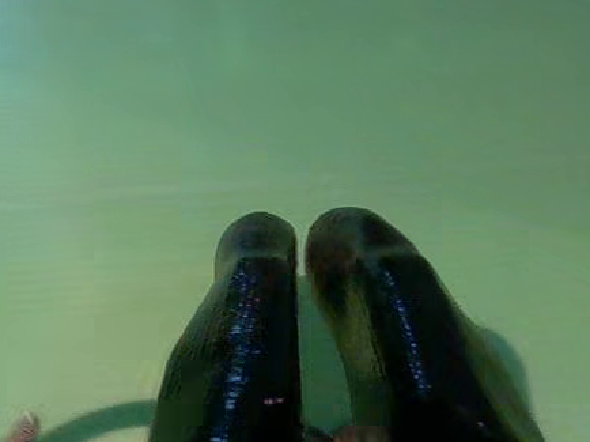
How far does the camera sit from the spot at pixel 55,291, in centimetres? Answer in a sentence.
The distance between the lens and the spot at pixel 55,291 is 12.1 cm.
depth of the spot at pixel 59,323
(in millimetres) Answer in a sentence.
The spot at pixel 59,323 lies at roughly 117 mm from the camera.
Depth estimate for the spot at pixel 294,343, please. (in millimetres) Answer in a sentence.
From the lens, the spot at pixel 294,343 is about 69 mm away.
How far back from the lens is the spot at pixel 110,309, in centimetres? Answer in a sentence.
The spot at pixel 110,309 is at a depth of 11.9 cm.
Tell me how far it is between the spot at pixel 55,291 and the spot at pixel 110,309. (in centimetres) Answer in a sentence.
Taking depth into account, the spot at pixel 55,291 and the spot at pixel 110,309 are 1.4 cm apart.
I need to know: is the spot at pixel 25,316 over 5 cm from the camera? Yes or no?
Yes
